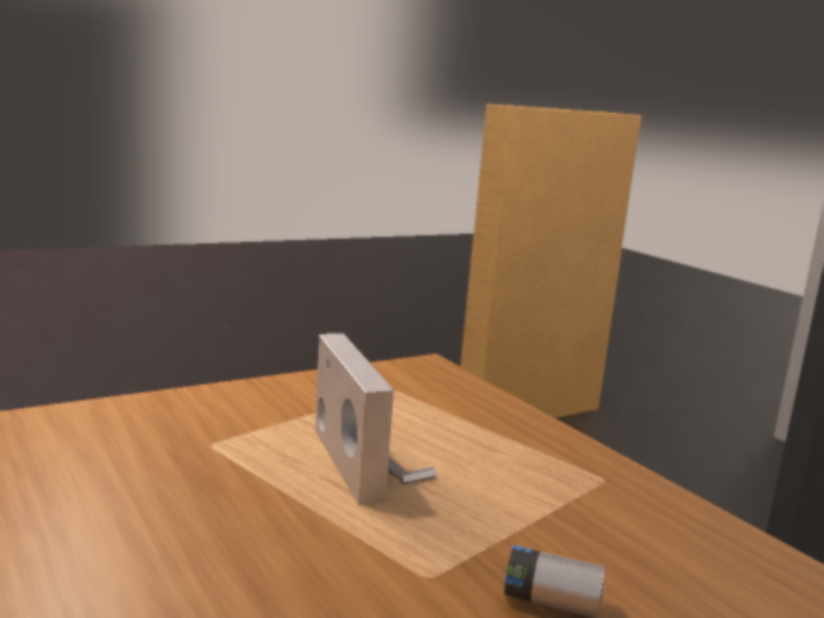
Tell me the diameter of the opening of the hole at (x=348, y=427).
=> 4.8 cm
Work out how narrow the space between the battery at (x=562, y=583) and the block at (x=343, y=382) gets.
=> 13.1 cm
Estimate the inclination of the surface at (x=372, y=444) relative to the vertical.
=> 0°
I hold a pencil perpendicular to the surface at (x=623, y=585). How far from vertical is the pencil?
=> 0°
